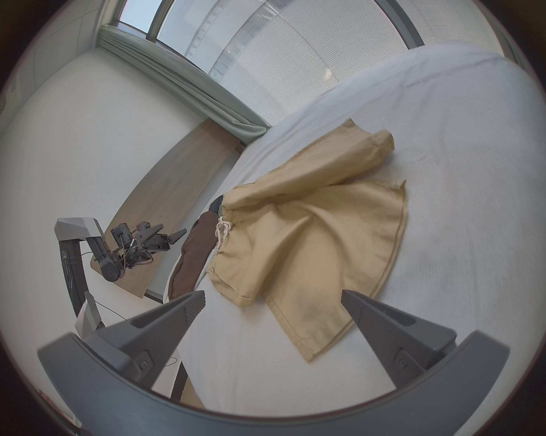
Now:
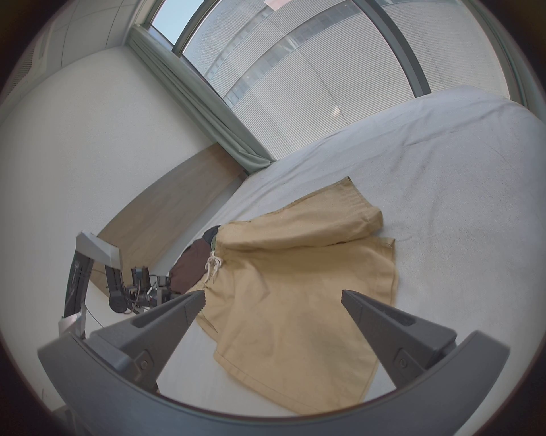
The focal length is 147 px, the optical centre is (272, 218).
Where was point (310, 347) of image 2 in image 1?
[339, 282]
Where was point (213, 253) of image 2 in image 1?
[221, 218]
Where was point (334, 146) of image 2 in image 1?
[331, 99]
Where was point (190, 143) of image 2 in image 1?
[181, 123]
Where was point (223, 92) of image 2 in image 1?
[207, 68]
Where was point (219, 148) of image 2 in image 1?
[212, 123]
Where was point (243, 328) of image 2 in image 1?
[262, 277]
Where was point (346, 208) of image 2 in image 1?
[353, 145]
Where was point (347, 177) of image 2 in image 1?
[349, 119]
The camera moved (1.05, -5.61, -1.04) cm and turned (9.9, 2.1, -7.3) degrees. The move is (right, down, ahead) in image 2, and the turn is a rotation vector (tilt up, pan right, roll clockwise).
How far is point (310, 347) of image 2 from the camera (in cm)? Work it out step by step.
Same point in image 1: (339, 282)
Lens distortion: too large to triangulate
Depth: about 14.0 cm
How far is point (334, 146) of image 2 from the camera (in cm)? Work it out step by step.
Same point in image 1: (331, 99)
Lens distortion: too large to triangulate
Depth: about 62.9 cm
